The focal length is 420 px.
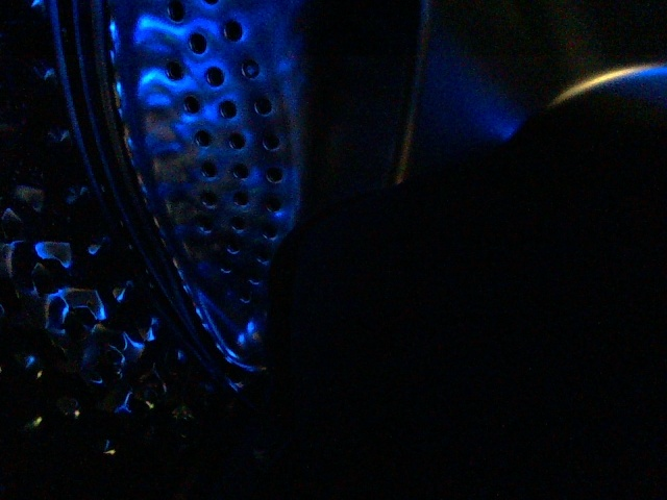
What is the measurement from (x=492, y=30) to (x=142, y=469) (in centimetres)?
26.4

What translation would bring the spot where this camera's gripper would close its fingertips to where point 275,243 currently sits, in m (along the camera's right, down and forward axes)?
(-0.042, -0.025, 0.129)

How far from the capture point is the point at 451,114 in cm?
18.6

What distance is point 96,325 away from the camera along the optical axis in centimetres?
21.6

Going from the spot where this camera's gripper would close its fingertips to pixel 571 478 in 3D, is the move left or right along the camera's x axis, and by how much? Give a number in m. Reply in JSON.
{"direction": "right", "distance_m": 0.025}

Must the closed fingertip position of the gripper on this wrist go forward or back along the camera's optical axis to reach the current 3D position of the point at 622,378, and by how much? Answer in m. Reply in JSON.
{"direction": "back", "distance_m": 0.029}

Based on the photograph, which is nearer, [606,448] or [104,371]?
[606,448]

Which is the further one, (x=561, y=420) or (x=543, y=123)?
(x=543, y=123)

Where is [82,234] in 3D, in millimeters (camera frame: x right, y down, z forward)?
(-131, -11, 215)

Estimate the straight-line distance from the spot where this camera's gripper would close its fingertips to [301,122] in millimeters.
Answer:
131

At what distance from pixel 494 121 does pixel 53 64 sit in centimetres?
20.4

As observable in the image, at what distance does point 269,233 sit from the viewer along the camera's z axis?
0.756 ft

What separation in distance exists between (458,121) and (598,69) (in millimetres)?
60

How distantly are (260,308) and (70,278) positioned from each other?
0.101 metres

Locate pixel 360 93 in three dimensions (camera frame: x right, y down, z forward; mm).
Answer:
(12, -74, 190)

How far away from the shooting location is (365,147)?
0.198m

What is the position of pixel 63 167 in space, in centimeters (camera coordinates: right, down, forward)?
(-13.4, -4.4, 20.4)

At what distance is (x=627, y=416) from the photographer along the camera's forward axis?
67 mm

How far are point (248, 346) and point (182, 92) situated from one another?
152 mm

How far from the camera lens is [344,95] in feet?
0.627

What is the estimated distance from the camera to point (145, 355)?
0.234m

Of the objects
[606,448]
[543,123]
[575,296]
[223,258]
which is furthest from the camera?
[223,258]

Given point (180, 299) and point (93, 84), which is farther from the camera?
point (180, 299)

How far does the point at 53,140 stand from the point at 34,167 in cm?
1.6

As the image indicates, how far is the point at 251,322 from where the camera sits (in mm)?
257

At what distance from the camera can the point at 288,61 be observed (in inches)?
7.43

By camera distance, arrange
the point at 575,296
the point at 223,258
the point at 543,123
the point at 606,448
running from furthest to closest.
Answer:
the point at 223,258
the point at 543,123
the point at 575,296
the point at 606,448
